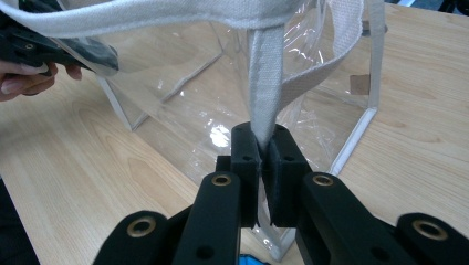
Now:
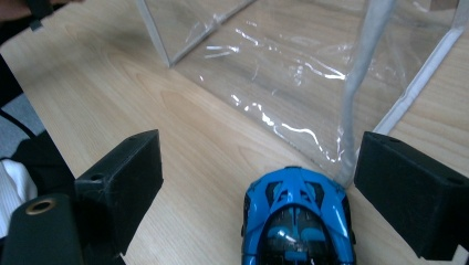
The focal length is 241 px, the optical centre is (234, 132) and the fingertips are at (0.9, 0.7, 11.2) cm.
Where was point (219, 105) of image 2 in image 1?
[179, 176]
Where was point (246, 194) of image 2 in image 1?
out of view
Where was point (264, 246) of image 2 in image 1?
out of view
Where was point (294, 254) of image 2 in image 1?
out of view
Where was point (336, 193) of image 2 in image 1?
out of view
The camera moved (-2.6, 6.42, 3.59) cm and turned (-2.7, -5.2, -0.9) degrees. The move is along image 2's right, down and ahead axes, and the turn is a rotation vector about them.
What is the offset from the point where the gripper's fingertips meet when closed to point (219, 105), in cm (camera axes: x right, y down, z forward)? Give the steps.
Same point in image 1: (179, 176)
Lens distortion: small
With the camera's turn undone = (179, 176) rotated by (2.7, 5.2, 0.9) degrees = (201, 163)
Shift in y = 163 - 105 = 58 px
Pixels from centre = 163 - 132 = 31 px
Depth = (focal length * move down - pixels from centre * move ahead) / shift = (241 * 6.42 - 31 * 3.59) / 58 = (1547.22 - 111.29) / 58 = 1435.93 / 58 = 24.8 cm
Right of the camera = (x - centre x) * depth / focal length = (219 - 234) * 24.8 / 241 = -1.5 cm
Down from the camera = (y - centre y) * depth / focal length = (105 - 132) * 24.8 / 241 = -2.8 cm
Offset = (right, down, depth) - fingertips = (-1.5, -2.8, 24.8) - (0.9, 0.7, 11.2) = (-2.4, -3.5, 13.6) cm
Would closing now pinch that exact spot? no
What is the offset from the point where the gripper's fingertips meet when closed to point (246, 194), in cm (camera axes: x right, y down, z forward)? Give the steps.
Same point in image 1: out of view, so can't triangulate
Depth ~ 16.5 cm
Right of the camera = (x - centre x) * depth / focal length = (246 - 234) * 16.5 / 241 = 0.8 cm
Down from the camera = (y - centre y) * depth / focal length = (194 - 132) * 16.5 / 241 = 4.2 cm
Offset = (right, down, depth) - fingertips = (0.8, 4.2, 16.5) - (0.9, 0.7, 11.2) = (-0.1, 3.5, 5.3) cm
Would closing now pinch that exact spot? no
